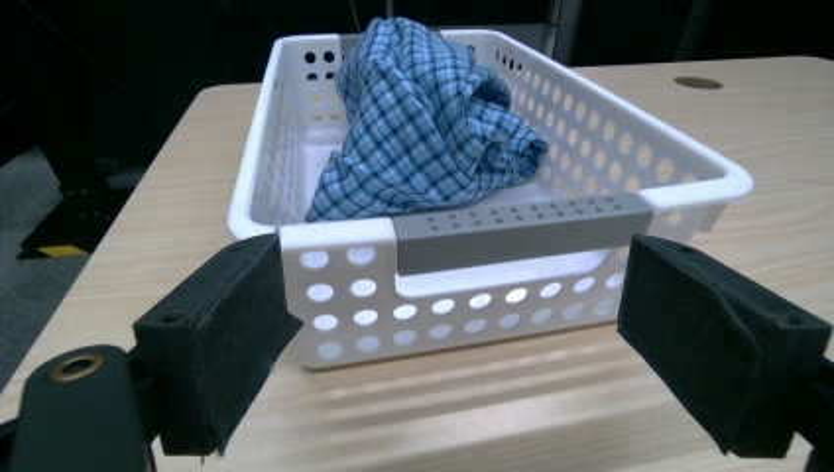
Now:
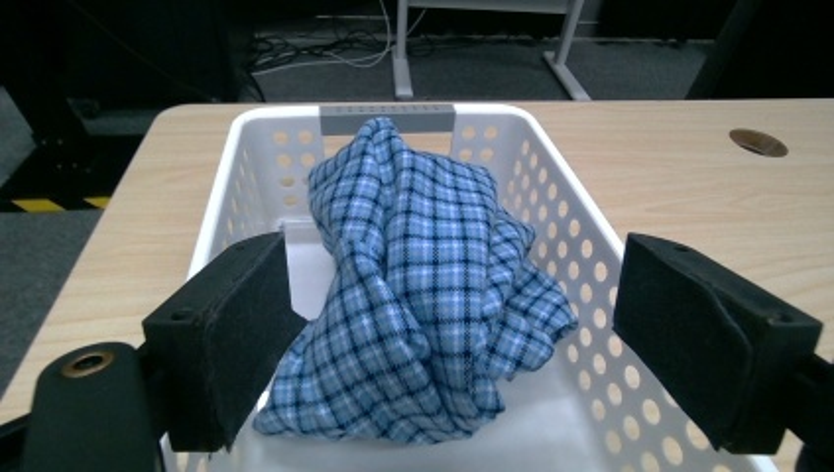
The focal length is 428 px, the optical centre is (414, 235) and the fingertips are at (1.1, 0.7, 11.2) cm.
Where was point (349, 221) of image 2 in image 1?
[371, 54]
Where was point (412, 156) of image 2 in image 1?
[411, 22]
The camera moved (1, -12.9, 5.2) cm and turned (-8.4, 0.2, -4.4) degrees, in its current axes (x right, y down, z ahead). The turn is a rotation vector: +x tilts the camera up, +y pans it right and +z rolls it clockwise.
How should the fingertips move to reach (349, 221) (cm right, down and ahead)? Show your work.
In image 1: (371, 54)
Lens distortion: small
Without the rotation = (371, 54) rotated by (8.4, -0.2, 4.4) degrees = (384, -29)
Disparity in y = -29 - 221 = -250 px
Pixels from centre = -29 - 235 = -264 px
Depth = (focal length * move down - pixels from centre * move ahead) / disparity = (428 * (-12.9) - (-264) * 5.2) / (-250) = (-5521.2 - (-1372.8)) / (-250) = -4148.4 / (-250) = 16.6 cm
Right of the camera = (x - centre x) * depth / focal length = (349 - 414) * 16.6 / 428 = -2.5 cm
Down from the camera = (y - centre y) * depth / focal length = (221 - 235) * 16.6 / 428 = -0.5 cm
From the fingertips = (right, down, depth) - fingertips = (-2.5, -0.5, 16.6) - (1.1, 0.7, 11.2) = (-3.6, -1.2, 5.4) cm
Between the fingers? no
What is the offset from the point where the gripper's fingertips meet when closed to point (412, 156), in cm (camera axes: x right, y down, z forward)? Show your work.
In image 1: (411, 22)
Lens distortion: small
Without the rotation = (411, 22) rotated by (8.4, -0.2, 4.4) degrees = (430, -63)
Disparity in y = -63 - 156 = -219 px
Pixels from centre = -63 - 235 = -298 px
Depth = (focal length * move down - pixels from centre * move ahead) / disparity = (428 * (-12.9) - (-298) * 5.2) / (-219) = (-5521.2 - (-1549.6)) / (-219) = -3971.6 / (-219) = 18.1 cm
Right of the camera = (x - centre x) * depth / focal length = (412 - 414) * 18.1 / 428 = -0.1 cm
Down from the camera = (y - centre y) * depth / focal length = (156 - 235) * 18.1 / 428 = -3.3 cm
From the fingertips = (right, down, depth) - fingertips = (-0.1, -3.3, 18.1) - (1.1, 0.7, 11.2) = (-1.2, -4.0, 6.9) cm
Between the fingers? no
